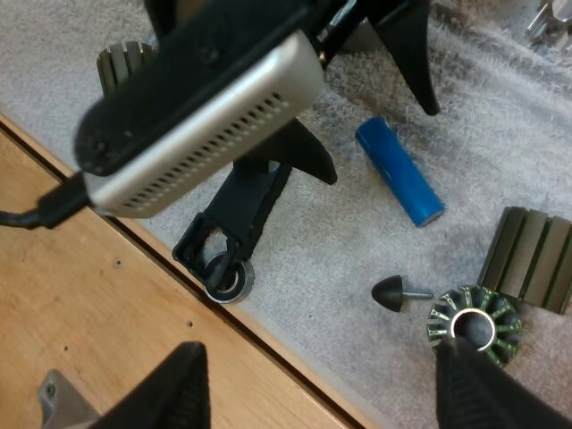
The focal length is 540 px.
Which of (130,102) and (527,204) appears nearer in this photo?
(130,102)

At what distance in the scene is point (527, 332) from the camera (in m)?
0.270

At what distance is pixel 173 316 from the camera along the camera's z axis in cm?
34.3

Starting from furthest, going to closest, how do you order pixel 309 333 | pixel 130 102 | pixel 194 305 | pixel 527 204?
pixel 194 305 > pixel 309 333 > pixel 527 204 > pixel 130 102

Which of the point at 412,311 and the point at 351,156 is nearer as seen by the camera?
the point at 412,311

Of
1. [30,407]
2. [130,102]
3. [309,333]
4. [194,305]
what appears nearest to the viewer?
[130,102]

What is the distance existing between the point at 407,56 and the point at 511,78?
0.302 feet

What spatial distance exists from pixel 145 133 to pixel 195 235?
0.181 metres

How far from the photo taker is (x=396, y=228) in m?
0.302

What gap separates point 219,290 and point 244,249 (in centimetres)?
2.8

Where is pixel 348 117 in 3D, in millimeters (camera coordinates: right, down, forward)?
(33, -63, 323)

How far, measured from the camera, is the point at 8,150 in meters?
0.418

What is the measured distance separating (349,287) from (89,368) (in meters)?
0.182

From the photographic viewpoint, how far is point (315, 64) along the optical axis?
0.525 feet

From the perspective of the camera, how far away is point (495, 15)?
0.300 meters

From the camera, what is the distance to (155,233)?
36.0 centimetres

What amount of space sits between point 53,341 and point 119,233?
3.43 inches

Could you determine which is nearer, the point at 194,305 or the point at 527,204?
the point at 527,204

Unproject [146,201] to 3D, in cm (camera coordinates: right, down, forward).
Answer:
(-4.8, -0.7, 17.6)

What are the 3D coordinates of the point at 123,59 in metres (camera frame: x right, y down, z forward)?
(-0.107, -0.104, 0.347)

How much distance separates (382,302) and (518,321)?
0.227 feet

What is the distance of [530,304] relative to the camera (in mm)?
244

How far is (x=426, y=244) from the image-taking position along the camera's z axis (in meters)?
0.295
